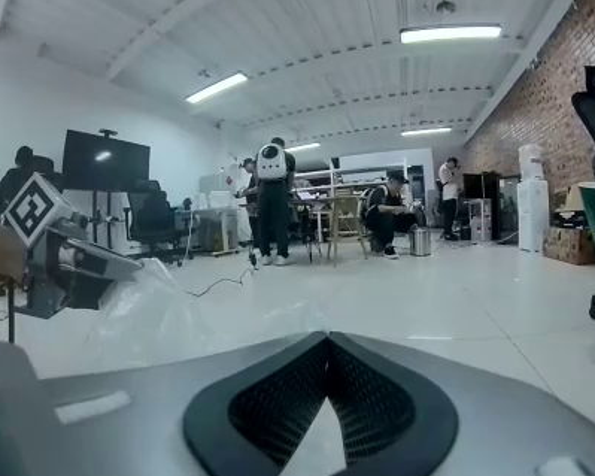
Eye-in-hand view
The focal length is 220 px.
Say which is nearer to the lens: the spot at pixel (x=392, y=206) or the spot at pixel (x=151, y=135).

the spot at pixel (x=392, y=206)

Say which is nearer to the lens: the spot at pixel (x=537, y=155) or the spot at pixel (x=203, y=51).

the spot at pixel (x=537, y=155)

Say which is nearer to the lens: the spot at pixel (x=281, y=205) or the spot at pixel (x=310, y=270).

the spot at pixel (x=310, y=270)

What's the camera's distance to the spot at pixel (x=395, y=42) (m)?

2.27 meters

